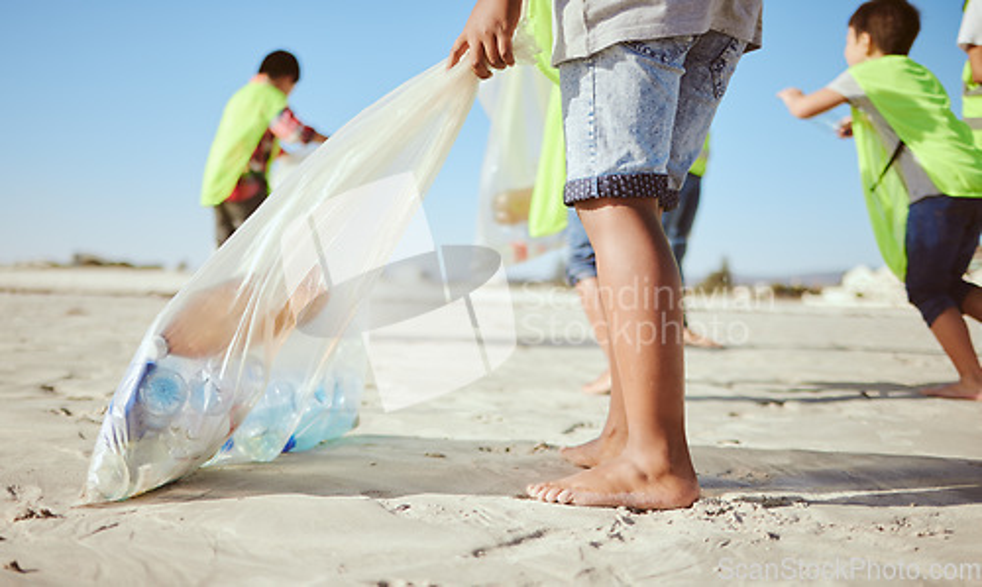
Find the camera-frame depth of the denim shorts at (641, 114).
1132mm.

